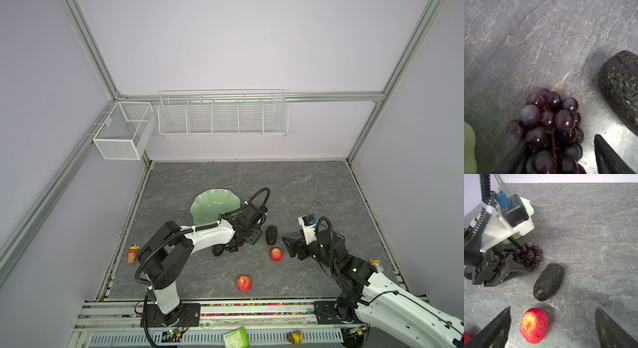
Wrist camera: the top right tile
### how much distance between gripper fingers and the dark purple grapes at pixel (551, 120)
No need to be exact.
2 centimetres

